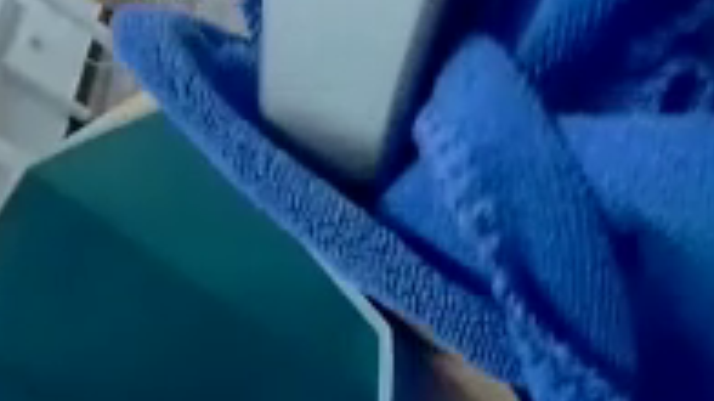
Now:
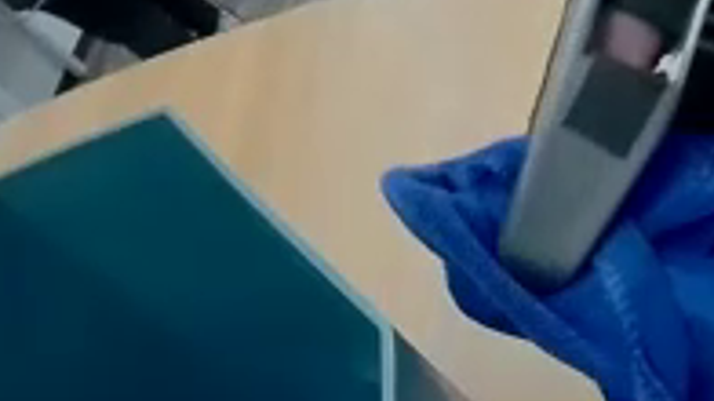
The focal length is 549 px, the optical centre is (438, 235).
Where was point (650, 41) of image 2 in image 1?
moved
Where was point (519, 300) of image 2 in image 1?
moved
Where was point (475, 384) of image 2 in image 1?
hidden
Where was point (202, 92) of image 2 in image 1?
hidden
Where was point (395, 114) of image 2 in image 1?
hidden
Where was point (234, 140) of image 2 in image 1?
hidden
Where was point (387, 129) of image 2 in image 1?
hidden
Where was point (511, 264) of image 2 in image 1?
moved
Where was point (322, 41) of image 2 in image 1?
hidden
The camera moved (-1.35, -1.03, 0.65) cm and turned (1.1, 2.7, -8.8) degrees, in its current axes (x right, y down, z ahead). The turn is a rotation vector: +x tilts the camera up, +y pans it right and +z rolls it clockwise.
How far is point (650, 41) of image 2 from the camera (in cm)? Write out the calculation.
In image 1: it moved, so can't triangulate
Estimated depth ≈ 12.9 cm
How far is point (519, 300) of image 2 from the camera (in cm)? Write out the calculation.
In image 1: it moved, so can't triangulate
Estimated depth ≈ 16.5 cm
